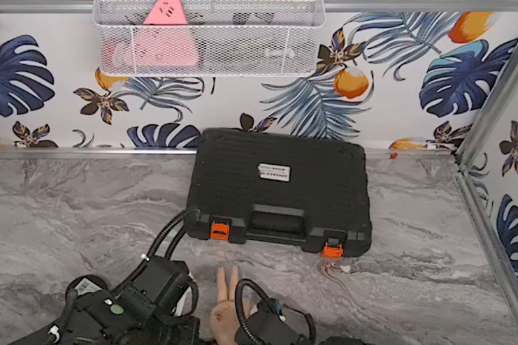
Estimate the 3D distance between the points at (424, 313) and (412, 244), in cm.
16.2
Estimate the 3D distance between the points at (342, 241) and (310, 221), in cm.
7.3
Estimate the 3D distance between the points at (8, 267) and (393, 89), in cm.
90.1
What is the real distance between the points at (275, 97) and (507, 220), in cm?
56.3
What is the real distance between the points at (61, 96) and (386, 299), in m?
0.808
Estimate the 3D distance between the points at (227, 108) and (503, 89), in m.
0.575
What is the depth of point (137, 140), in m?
1.273
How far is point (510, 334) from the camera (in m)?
0.954
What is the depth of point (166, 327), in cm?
71.4
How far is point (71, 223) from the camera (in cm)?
111.6
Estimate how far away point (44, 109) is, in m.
1.191
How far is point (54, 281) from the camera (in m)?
1.025
